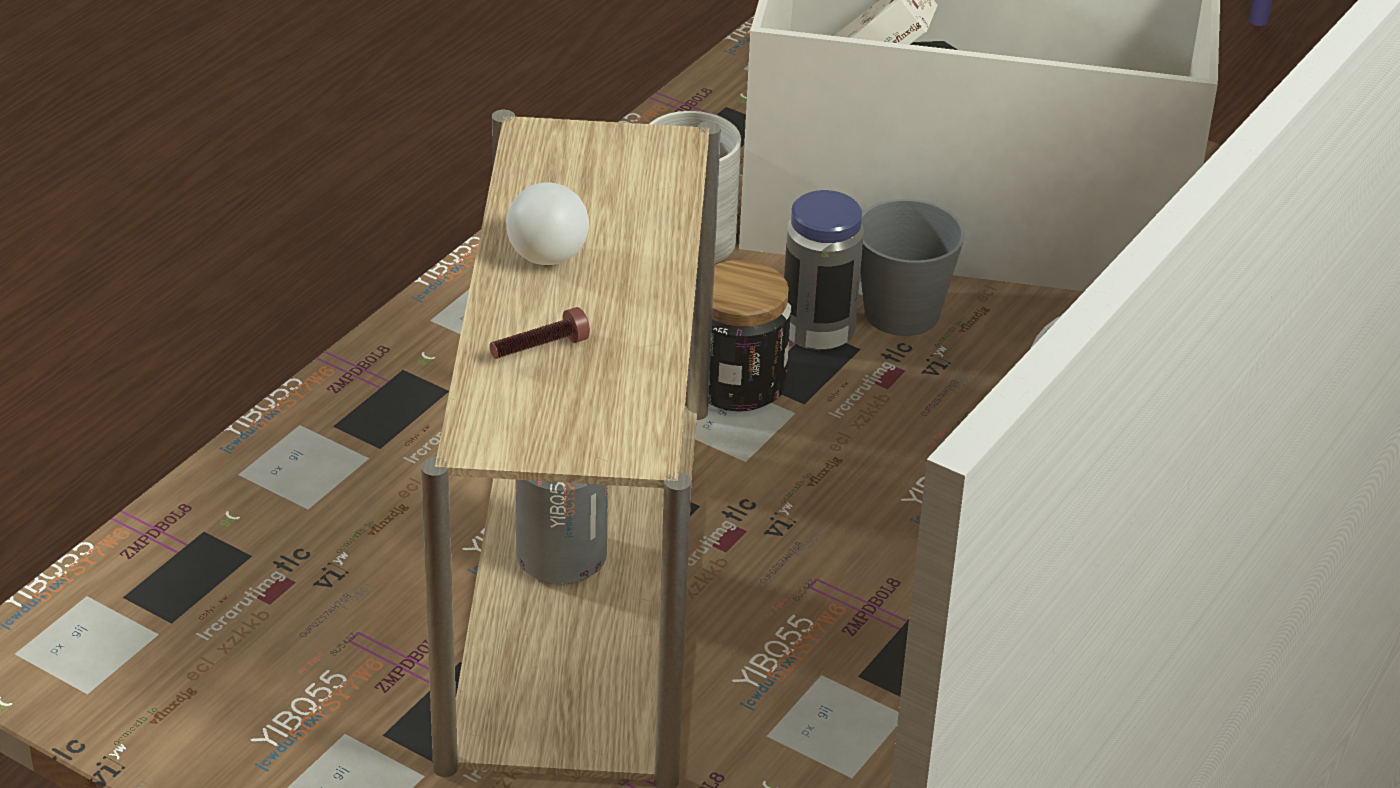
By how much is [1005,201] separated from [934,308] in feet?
0.370

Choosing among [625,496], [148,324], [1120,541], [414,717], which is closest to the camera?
[1120,541]

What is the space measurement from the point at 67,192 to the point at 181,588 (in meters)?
1.704

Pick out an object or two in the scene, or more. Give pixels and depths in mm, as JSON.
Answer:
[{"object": "jar", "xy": [748, 335], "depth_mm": 2162}, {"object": "bolt", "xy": [545, 334], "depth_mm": 1817}]

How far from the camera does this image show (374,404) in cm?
220.9

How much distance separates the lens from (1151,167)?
2272 millimetres

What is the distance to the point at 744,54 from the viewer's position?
2.639 meters

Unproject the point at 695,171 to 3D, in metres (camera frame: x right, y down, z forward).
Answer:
(-0.003, -0.161, 1.997)

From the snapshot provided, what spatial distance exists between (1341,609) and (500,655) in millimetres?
658

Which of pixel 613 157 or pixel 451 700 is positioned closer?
pixel 451 700

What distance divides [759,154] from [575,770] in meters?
0.644

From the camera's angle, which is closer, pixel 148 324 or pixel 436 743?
pixel 436 743

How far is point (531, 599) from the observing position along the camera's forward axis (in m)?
2.028

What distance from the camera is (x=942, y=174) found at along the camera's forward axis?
2309 mm

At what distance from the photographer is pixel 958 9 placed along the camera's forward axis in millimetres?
2499

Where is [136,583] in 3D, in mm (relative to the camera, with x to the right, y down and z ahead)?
(-417, 140, 2038)

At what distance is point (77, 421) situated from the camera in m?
3.263

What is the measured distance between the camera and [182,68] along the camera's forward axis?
12.697 ft
